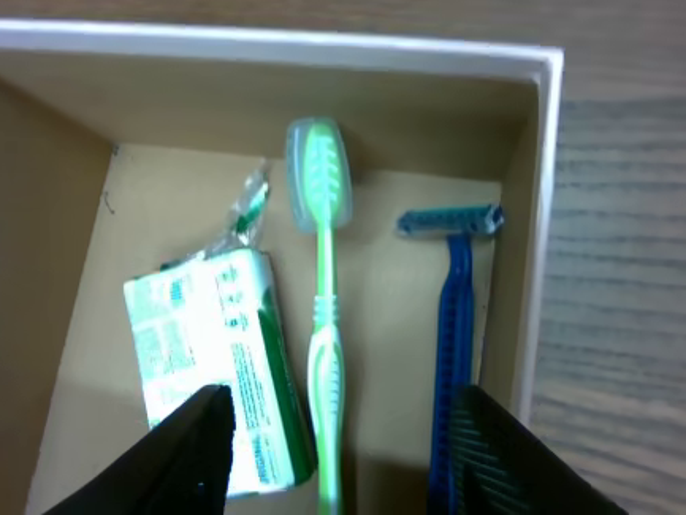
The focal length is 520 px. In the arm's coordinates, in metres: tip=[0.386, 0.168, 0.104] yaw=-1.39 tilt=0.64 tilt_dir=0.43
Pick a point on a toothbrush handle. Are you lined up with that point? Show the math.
Toothbrush handle: pixel (325, 343)
Going straight down, the gripper lands at: (385, 368)
Gap right in the picture ≈ -0.017 m
Gap up in the picture ≈ 0.010 m
Picture right, in the arm's axes = (cos(yaw), sin(yaw)) = (cos(-1.39), sin(-1.39)) = (0.180, -0.984)
Picture up, in the arm's axes = (-sin(yaw), cos(yaw)) = (0.984, 0.180)
Move = gap right * picture right + gap up * picture up = -0.017 * (0.180, -0.984) + 0.010 * (0.984, 0.180) = (0.007, 0.019) m
New position = tip + move = (0.386, 0.168) + (0.007, 0.019) = (0.393, 0.187) m
Distance to move = sqrt(0.007^2 + 0.019^2) = 0.02025 m
Lined up (within 0.02 m)? 0.02025 >= 0.02, so no
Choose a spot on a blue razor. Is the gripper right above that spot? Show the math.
Blue razor: pixel (455, 224)
Going straight down, the gripper lands at: (385, 368)
Gap right in the picture ≈ 0.028 m
Gap up in the picture ≈ 0.054 m
Picture right, in the arm's axes = (cos(yaw), sin(yaw)) = (cos(-1.39), sin(-1.39)) = (0.180, -0.984)
Picture up, in the arm's axes = (-sin(yaw), cos(yaw)) = (0.984, 0.180)
Move = gap right * picture right + gap up * picture up = 0.028 * (0.180, -0.984) + 0.054 * (0.984, 0.180) = (0.058, -0.018) m
New position = tip + move = (0.386, 0.168) + (0.058, -0.018) = (0.444, 0.150) m
Distance to move = sqrt(0.058^2 + (-0.018)^2) = 0.061 m
Lined up (within 0.02 m)? 0.061 >= 0.02, so no
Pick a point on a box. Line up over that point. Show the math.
Box: pixel (68, 137)
Going straight down, the gripper lands at: (385, 368)
Gap right in the picture ≈ -0.129 m
Gap up in the picture ≈ 0.093 m
Picture right, in the arm's axes = (cos(yaw), sin(yaw)) = (cos(-1.39), sin(-1.39)) = (0.180, -0.984)
Picture up, in the arm's axes = (-sin(yaw), cos(yaw)) = (0.984, 0.180)
Move = gap right * picture right + gap up * picture up = -0.129 * (0.180, -0.984) + 0.093 * (0.984, 0.180) = (0.068, 0.144) m
New position = tip + move = (0.386, 0.168) + (0.068, 0.144) = (0.454, 0.312) m
Distance to move = sqrt(0.068^2 + 0.144^2) = 0.159 m
Lined up to begin with (within 0.02 m)? 0.159 >= 0.02, so no
